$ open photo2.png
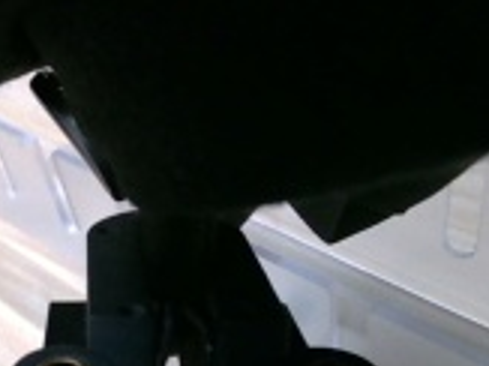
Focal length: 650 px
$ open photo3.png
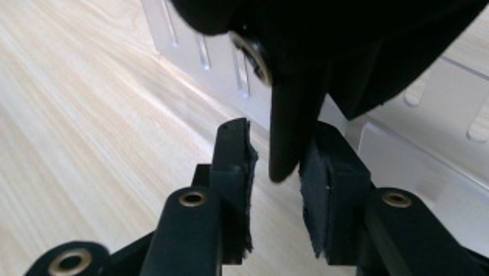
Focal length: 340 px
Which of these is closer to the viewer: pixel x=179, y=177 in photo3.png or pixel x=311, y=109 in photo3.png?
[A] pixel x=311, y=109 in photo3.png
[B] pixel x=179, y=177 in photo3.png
[A] pixel x=311, y=109 in photo3.png
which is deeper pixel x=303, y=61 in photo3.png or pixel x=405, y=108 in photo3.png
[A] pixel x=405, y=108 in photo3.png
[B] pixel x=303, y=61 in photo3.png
[A] pixel x=405, y=108 in photo3.png
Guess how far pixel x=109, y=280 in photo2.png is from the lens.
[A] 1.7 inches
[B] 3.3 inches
[B] 3.3 inches
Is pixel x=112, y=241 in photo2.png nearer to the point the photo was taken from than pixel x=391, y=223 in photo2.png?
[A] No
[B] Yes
[B] Yes
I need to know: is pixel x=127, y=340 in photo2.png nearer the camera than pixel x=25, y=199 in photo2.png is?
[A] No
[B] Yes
[B] Yes
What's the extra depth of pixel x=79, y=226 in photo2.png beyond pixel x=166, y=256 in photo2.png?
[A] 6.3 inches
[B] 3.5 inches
[A] 6.3 inches
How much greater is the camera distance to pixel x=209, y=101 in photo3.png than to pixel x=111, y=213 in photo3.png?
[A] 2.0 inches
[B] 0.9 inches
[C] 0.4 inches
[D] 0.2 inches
[A] 2.0 inches
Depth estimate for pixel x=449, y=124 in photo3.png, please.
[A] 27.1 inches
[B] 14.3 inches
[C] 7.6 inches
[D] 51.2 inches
[C] 7.6 inches
